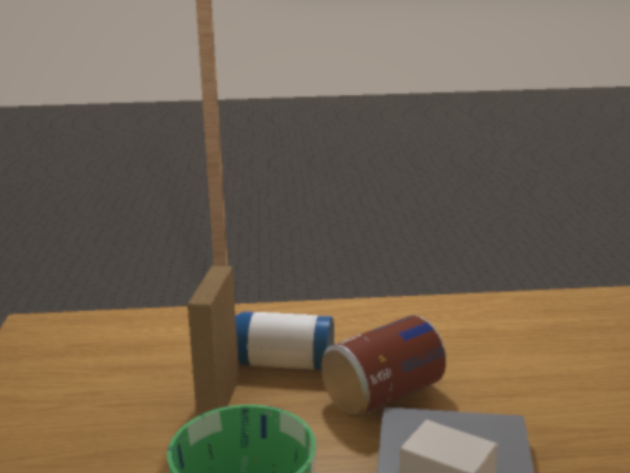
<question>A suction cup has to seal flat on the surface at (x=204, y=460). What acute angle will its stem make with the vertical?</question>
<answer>81 degrees</answer>
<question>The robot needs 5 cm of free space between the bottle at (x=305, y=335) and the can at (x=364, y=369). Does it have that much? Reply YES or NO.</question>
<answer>NO</answer>
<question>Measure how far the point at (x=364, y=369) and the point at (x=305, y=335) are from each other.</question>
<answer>11 cm</answer>
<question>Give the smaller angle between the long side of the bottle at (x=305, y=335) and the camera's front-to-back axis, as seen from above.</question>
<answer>80 degrees</answer>
